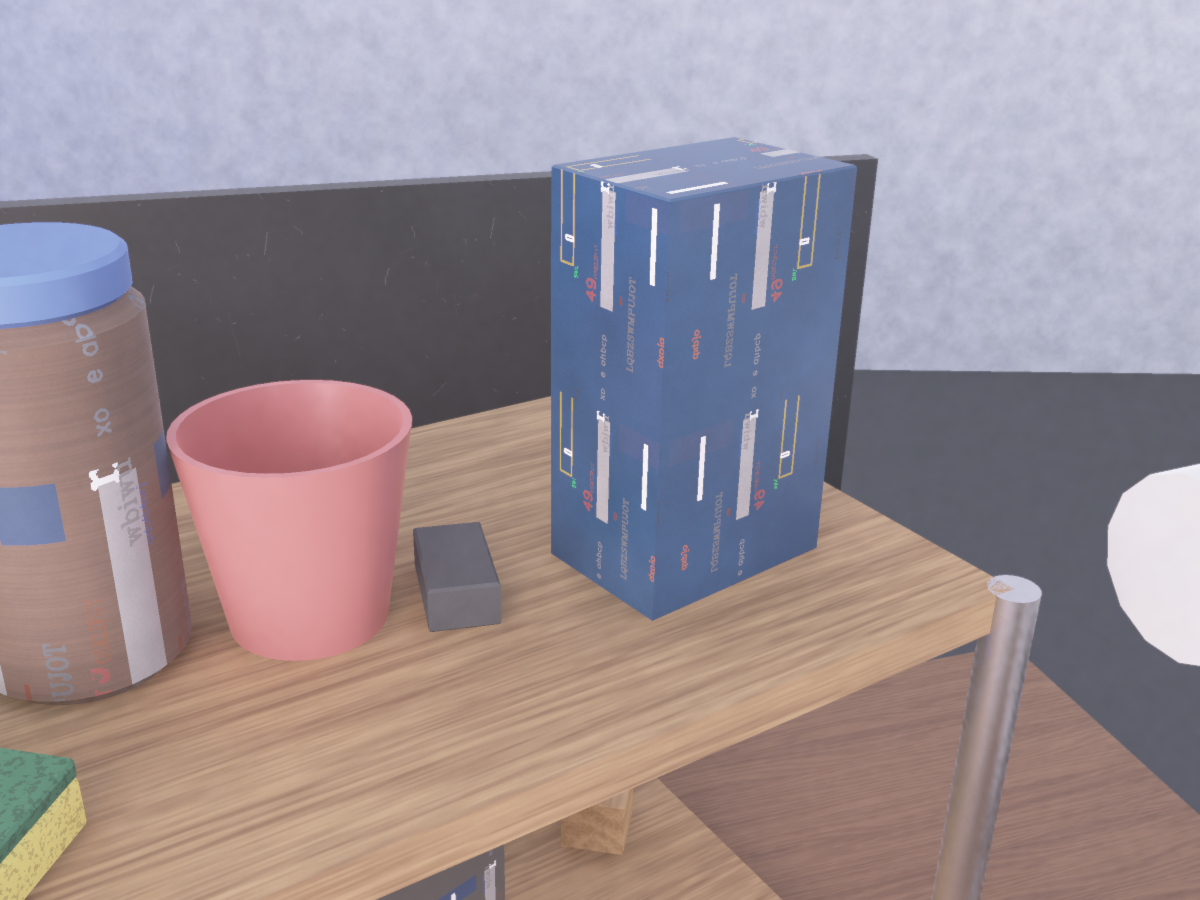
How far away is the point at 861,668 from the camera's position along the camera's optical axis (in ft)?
1.477

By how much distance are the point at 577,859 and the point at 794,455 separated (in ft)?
1.094

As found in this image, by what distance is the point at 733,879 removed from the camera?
692 millimetres

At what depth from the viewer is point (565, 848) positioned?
71.1cm

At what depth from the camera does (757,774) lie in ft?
2.622

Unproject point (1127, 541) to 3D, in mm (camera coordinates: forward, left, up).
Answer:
(540, -231, -40)

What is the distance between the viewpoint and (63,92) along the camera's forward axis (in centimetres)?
321.3

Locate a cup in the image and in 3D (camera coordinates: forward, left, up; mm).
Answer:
(297,528), at (403, 99, -26)

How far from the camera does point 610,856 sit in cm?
70.6

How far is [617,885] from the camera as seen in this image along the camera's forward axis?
68.6cm

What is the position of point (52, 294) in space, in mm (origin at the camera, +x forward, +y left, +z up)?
(354, 157, 45)

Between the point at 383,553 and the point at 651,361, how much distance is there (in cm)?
11.6

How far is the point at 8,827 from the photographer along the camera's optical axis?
0.323 m

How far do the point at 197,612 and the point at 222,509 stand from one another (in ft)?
0.257

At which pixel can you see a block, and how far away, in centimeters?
(456,577), 45.3 centimeters

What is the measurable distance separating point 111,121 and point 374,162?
2.273 feet

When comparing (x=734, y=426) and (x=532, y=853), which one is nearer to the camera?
(x=734, y=426)

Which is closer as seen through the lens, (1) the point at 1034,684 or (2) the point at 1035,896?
(2) the point at 1035,896

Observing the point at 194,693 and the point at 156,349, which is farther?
the point at 156,349
